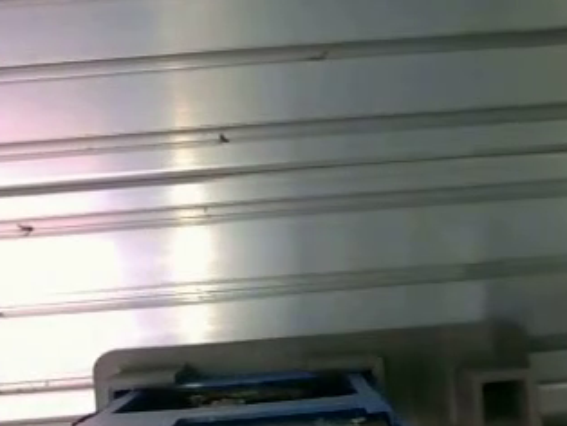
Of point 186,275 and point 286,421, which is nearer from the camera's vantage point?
point 286,421

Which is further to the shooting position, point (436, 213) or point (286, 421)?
point (436, 213)

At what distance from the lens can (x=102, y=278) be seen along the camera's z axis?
14.51 inches

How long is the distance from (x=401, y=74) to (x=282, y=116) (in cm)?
6.6

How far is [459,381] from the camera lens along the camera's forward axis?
34.3 cm

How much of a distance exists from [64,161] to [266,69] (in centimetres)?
11.4

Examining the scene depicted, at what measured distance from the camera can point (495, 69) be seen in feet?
1.228

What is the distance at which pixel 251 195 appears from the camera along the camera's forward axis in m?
0.371

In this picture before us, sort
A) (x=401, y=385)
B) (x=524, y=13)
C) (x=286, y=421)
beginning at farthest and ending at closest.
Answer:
(x=524, y=13) → (x=401, y=385) → (x=286, y=421)

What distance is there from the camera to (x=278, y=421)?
23.1cm

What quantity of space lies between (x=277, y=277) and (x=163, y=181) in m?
0.076

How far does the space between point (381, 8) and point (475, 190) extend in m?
0.107

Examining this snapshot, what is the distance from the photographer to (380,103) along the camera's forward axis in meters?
0.374

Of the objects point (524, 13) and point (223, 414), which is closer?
point (223, 414)

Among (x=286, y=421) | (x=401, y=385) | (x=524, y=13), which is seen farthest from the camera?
(x=524, y=13)

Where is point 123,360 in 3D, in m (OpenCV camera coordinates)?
(-0.080, 0.074, 0.360)

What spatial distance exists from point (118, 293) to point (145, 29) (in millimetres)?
137

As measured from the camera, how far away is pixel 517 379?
0.317m

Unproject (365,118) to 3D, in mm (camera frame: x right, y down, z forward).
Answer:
(43, -49, 373)

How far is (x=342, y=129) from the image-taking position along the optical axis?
37.3 cm

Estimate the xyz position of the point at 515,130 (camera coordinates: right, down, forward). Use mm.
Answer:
(121, -43, 371)

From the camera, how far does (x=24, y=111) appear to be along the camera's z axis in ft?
1.238

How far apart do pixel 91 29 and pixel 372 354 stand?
0.726 feet
